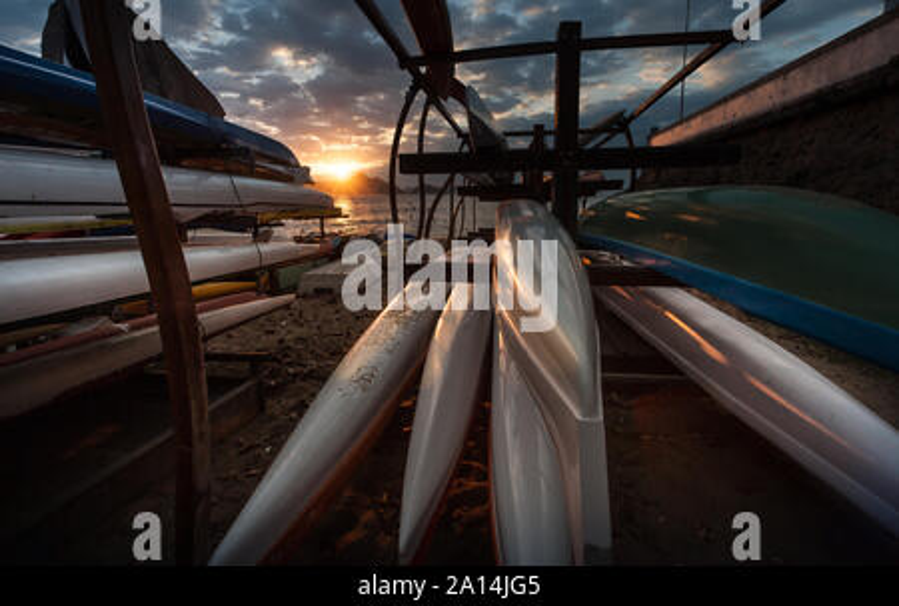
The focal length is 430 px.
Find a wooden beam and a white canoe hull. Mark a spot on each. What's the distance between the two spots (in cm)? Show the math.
Wooden beam: pixel (568, 161), depth ≈ 279.1 cm
White canoe hull: pixel (558, 361), depth ≈ 166.6 cm
Offset in the image plane ≈ 121.1 cm
Depth offset = 279.1 − 166.6 = 112.5 cm
Distance = √(offset in the image plane² + depth offset²) = √(121.1² + 112.5²) = 165.3 cm
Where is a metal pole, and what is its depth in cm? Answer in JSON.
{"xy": [568, 123], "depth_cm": 292.1}
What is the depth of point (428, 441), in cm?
178.8
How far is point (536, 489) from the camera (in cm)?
156.2
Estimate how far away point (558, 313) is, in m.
1.78
